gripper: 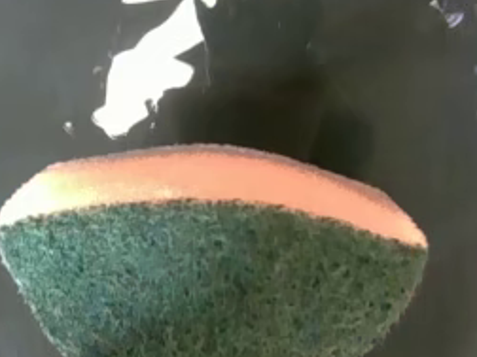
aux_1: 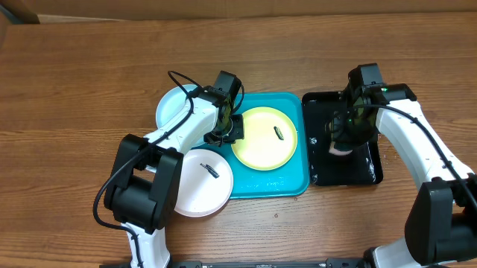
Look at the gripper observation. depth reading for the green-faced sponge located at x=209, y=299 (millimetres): 72
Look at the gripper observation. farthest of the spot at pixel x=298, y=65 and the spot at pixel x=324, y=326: spot at pixel x=298, y=65
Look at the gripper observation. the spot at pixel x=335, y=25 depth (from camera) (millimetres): 146
